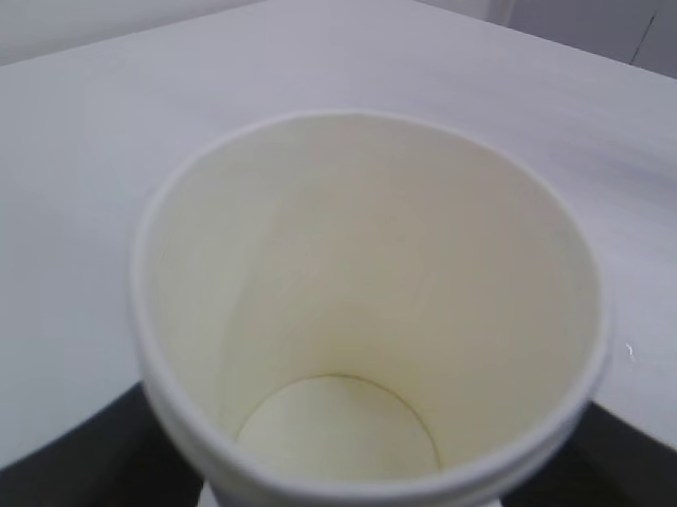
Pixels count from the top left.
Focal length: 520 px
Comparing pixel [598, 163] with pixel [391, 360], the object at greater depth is pixel [598, 163].
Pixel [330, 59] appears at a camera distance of 525 mm.
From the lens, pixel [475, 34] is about 668 mm away.
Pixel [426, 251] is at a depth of 118 mm.
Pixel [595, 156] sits 425 mm from the camera.
